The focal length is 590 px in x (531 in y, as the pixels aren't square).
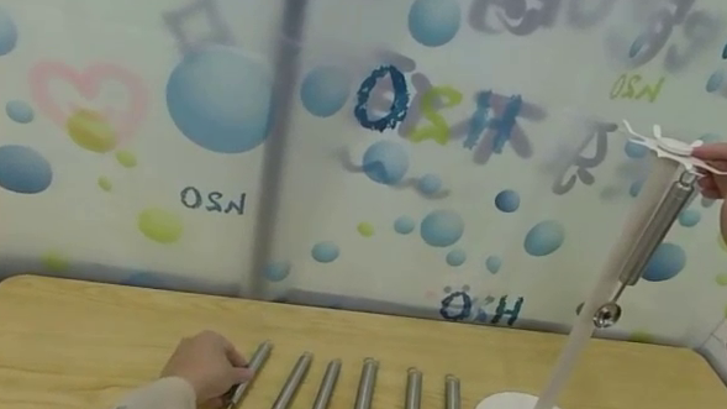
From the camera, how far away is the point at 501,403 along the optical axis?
0.681 meters

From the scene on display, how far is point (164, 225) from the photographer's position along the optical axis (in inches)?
29.38

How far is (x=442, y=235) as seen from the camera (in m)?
0.779

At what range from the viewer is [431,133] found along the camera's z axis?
71.4cm

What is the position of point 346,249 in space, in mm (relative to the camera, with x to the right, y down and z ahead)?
(-23, 68, 787)

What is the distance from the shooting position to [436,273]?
809mm

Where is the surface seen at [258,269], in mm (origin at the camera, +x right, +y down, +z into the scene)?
(-139, 98, 784)

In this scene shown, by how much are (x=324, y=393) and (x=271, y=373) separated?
0.068 metres

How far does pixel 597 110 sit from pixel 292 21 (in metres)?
0.372

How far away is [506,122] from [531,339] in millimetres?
356

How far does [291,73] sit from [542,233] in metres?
0.399

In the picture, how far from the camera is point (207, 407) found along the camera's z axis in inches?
23.98

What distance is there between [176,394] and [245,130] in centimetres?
33.2

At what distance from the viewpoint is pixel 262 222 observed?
750 millimetres

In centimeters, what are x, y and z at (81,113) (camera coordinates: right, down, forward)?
(-31.4, -11.0, 68.5)

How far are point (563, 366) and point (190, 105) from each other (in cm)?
51.1

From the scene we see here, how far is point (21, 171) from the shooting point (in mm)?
705

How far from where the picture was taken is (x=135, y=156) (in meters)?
0.706
